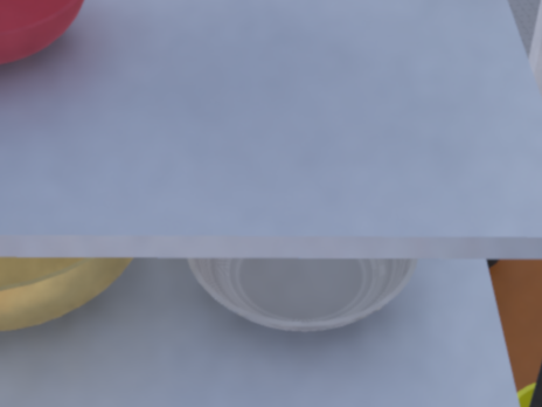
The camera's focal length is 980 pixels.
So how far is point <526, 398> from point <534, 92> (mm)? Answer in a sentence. Point <526, 398> and point <534, 92> are 208 mm apart.
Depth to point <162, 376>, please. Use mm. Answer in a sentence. Point <162, 376> lies at roughly 506 mm from the camera.
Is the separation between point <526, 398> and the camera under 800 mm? Yes.
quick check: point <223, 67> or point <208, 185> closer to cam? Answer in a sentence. Of point <223, 67> and point <208, 185>, the lower depth value goes to point <208, 185>.
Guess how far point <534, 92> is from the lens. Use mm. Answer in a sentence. Point <534, 92> has a depth from the camera of 461 mm.
